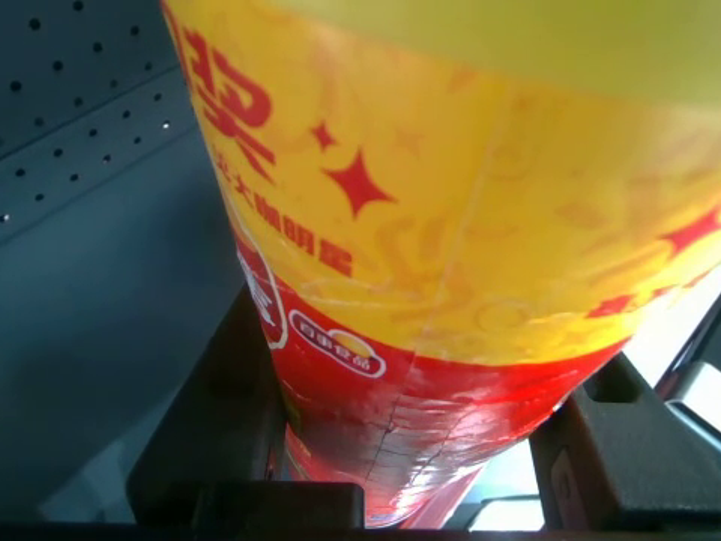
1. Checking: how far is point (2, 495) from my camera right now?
24.7 cm.
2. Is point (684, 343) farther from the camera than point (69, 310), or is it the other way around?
Point (684, 343).
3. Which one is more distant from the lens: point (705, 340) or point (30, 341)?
Point (705, 340).
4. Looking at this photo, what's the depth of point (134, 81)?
31.8 cm.
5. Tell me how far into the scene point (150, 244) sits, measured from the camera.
32.7 cm.
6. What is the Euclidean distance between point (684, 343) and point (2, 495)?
52.9 cm.
